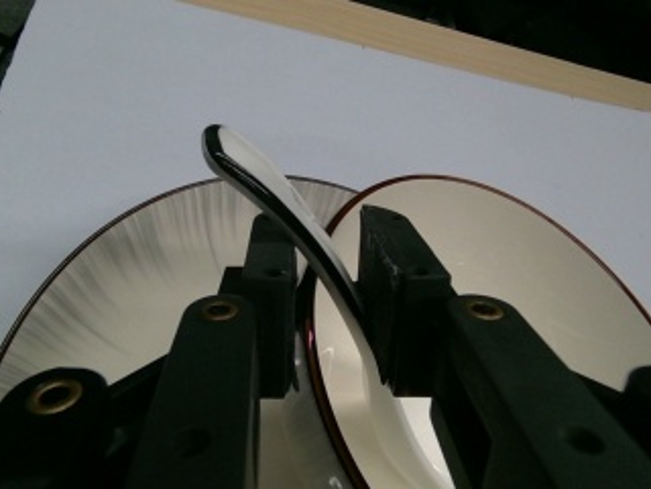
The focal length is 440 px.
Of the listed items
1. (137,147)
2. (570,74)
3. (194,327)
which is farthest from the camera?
(570,74)

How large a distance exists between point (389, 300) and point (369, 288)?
12 mm

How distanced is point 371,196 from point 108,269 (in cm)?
8.4

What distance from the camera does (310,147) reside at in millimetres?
233

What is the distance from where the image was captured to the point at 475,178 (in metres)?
0.271

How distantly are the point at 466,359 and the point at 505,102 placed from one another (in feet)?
1.038

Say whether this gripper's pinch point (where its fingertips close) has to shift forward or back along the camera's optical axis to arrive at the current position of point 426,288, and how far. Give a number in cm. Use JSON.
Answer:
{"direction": "back", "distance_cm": 3.4}

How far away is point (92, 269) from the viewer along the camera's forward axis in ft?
0.423

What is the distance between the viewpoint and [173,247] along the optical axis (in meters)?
0.153

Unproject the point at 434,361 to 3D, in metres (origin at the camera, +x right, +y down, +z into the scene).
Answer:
(0.020, 0.021, 0.081)

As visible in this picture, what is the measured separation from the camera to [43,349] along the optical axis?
0.376 ft

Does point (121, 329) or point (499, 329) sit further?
point (121, 329)

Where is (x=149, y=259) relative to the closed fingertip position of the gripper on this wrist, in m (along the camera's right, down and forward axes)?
(-0.063, -0.001, 0.033)

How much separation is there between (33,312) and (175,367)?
7.8cm

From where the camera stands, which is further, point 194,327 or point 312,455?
point 312,455

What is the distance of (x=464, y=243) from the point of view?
152mm

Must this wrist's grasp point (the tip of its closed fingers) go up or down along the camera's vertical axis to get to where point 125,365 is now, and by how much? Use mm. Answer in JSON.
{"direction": "down", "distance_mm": 32}

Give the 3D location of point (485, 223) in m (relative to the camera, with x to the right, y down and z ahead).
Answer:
(0.052, -0.007, 0.149)

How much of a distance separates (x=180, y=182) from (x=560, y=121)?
0.301 metres

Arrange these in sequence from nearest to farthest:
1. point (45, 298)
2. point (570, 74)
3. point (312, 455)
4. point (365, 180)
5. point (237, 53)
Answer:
point (312, 455) < point (45, 298) < point (365, 180) < point (237, 53) < point (570, 74)

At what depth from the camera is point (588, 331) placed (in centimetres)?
14.8

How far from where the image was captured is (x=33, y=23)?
211mm

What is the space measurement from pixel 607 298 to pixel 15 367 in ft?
0.562

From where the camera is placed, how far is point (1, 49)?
0.977 meters

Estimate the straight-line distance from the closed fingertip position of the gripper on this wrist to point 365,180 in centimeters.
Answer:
12.9

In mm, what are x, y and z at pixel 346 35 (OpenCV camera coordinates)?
(16, -165, 348)

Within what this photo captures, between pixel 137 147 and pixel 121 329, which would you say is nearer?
pixel 121 329
